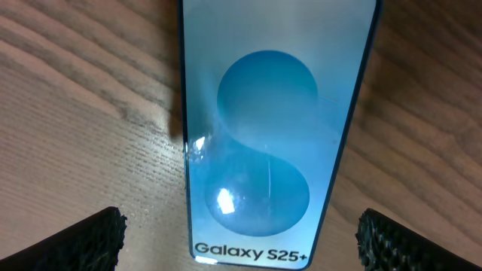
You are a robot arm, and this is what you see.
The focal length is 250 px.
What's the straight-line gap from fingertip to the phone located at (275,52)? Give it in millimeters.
About 68 mm straight-line.
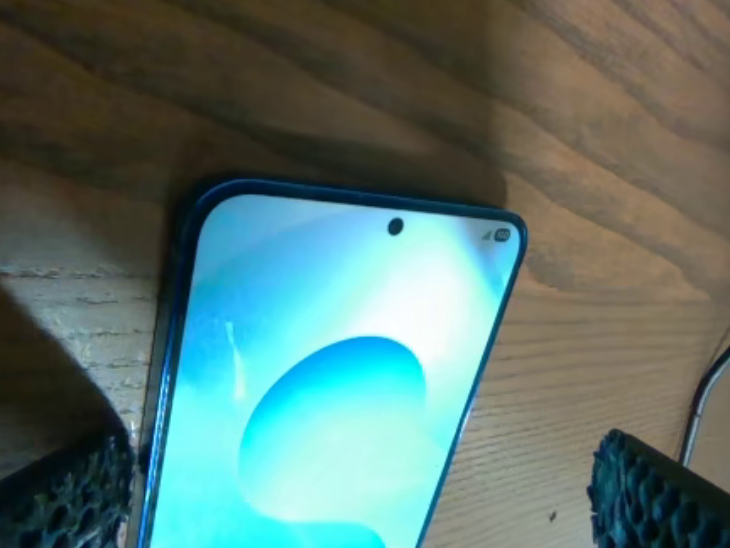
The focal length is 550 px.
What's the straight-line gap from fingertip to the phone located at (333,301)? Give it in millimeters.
About 28 mm straight-line.
